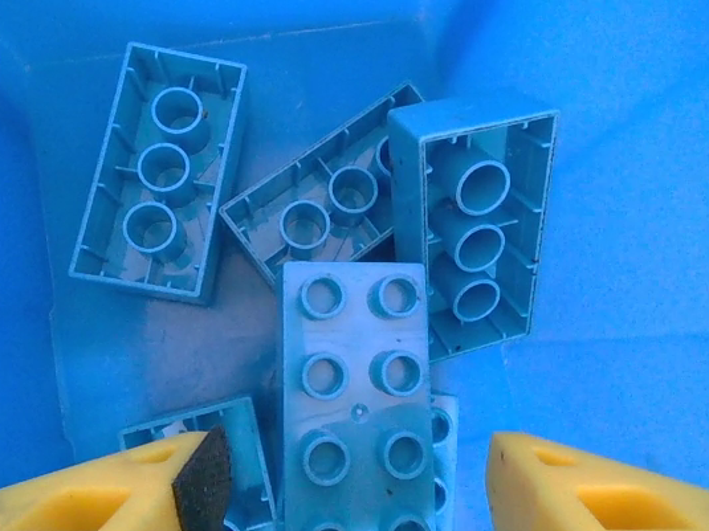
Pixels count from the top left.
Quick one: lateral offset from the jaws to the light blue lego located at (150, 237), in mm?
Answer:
Close to 57mm to the left.
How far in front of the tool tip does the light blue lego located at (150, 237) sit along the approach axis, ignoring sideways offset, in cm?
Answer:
Approx. 6.5cm.
